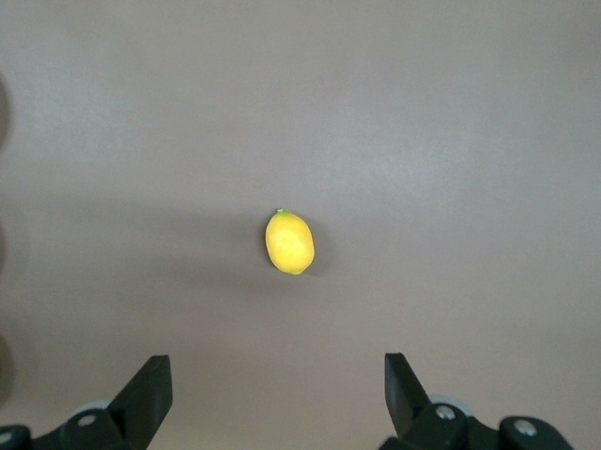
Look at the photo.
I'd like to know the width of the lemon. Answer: Around 6 centimetres
